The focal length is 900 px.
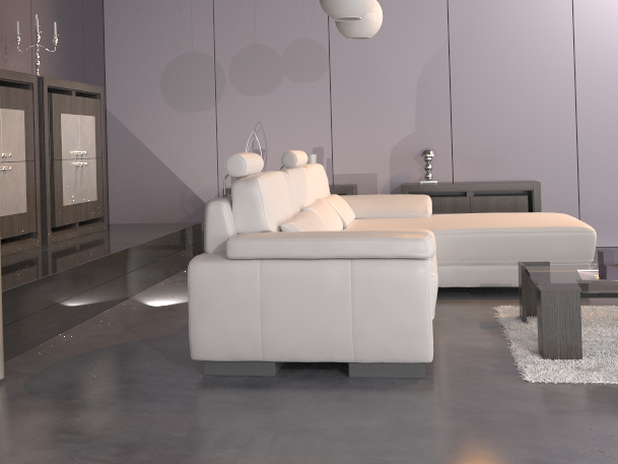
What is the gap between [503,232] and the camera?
5104 millimetres

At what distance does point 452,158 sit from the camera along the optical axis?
7.51 metres

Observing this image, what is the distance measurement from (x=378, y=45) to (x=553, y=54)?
1.43 m

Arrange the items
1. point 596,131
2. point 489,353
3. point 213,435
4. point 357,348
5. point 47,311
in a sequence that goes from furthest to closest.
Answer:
point 596,131 → point 47,311 → point 489,353 → point 357,348 → point 213,435

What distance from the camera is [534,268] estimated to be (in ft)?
14.2

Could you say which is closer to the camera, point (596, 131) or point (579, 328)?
point (579, 328)

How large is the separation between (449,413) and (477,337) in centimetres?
118

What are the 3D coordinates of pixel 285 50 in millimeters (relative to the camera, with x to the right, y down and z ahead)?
(-198, -1551, 7578)

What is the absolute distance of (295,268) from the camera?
3.44 m

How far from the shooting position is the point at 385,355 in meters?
3.43

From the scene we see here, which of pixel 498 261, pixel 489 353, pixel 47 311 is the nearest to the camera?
pixel 489 353

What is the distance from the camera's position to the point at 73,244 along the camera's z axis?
18.8 feet

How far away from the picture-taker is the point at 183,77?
7718 millimetres

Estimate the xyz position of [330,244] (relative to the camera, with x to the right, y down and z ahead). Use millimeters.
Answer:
(80, 44, 3409)

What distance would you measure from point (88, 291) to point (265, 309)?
167 cm

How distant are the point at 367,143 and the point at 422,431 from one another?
16.1 ft

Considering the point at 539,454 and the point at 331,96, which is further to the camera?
the point at 331,96

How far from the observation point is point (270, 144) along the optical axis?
25.2 ft

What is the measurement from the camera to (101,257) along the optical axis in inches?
196

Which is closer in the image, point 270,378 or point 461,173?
point 270,378

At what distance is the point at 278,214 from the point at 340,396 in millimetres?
971

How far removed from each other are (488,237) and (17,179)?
2.75 metres

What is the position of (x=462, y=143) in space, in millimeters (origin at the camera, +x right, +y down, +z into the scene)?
(1270, -734, 7462)
